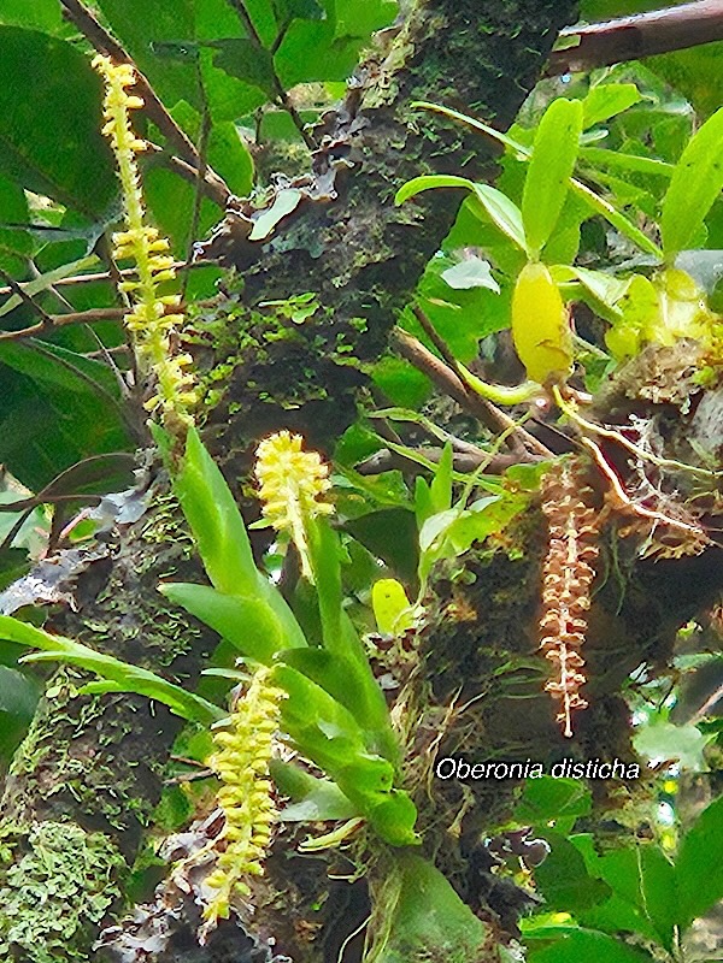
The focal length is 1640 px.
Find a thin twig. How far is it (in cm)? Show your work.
Position in the image: (198, 187)
Endpoints: (183, 297), (200, 74)
Span in pixels = √((200 - 183)² + (297 - 74)²) = 224 px
True span ≈ 6.2 cm
Depth = focal length × true span / span in pixels = 1640 × 6.2 / 224 = 45.4 cm
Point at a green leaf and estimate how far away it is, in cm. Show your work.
Position in the image: (576, 185)
Endpoints: (419, 101), (660, 250)
Span in pixels = √((660 - 419)² + (250 - 101)²) = 283 px
True span ≈ 6.8 cm
Depth = focal length × true span / span in pixels = 1640 × 6.8 / 283 = 39.4 cm
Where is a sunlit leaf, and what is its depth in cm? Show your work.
Position in the image: (550, 170)
Endpoints: (532, 255), (566, 100)
Span in pixels = √((566 - 532)² + (255 - 100)²) = 159 px
True span ≈ 3.7 cm
Depth = focal length × true span / span in pixels = 1640 × 3.7 / 159 = 38.2 cm
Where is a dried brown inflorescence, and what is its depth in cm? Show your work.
Position in the image: (566, 584)
Endpoints: (566, 459), (566, 736)
Span in pixels = 736 - 459 = 277 px
True span ≈ 5.9 cm
Depth = focal length × true span / span in pixels = 1640 × 5.9 / 277 = 34.9 cm
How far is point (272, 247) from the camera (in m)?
0.43
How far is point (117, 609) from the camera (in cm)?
41.0
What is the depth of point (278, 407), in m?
0.42
